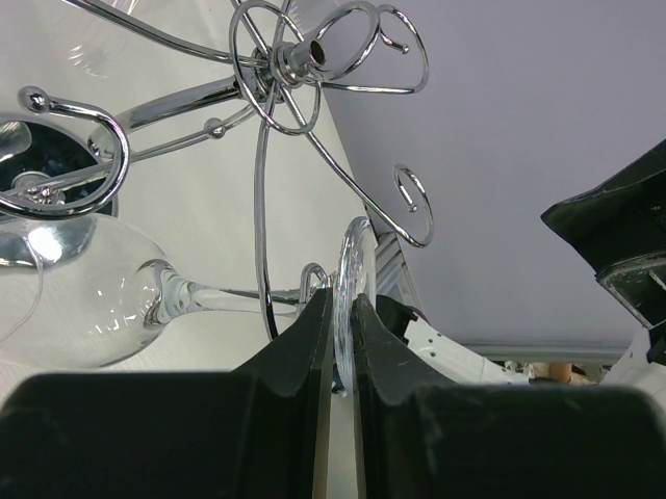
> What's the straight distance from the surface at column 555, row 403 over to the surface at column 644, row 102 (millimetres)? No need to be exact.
691
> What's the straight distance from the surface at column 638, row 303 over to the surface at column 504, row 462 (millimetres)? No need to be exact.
292
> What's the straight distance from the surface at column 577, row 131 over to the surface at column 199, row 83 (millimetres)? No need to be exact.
550
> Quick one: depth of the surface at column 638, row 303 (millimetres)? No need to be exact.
259
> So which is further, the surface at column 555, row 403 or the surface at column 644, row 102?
surface at column 644, row 102
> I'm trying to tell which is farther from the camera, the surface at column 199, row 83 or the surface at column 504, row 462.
surface at column 199, row 83
